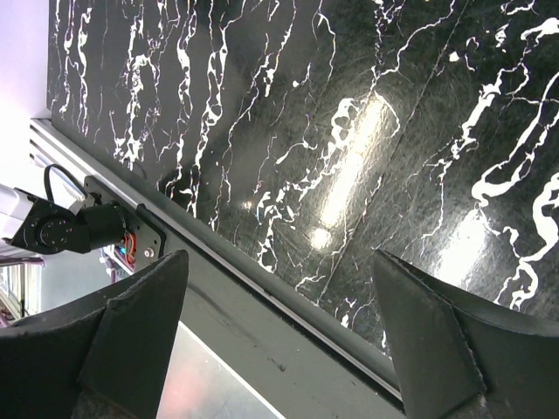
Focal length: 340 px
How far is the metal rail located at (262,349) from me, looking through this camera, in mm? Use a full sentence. In this image, the depth of the metal rail located at (262,349) is roughly 414 mm.
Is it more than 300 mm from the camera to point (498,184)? No
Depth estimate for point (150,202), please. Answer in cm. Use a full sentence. Seen from the camera, point (150,202) lies at a depth of 49.2 cm.
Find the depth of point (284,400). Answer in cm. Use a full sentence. In this image, the depth of point (284,400) is roughly 40.9 cm.
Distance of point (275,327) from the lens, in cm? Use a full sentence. The depth of point (275,327) is 39.8 cm.
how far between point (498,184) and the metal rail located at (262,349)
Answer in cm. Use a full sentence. The vector from point (498,184) to the metal rail located at (262,349) has a length of 30.9 cm.
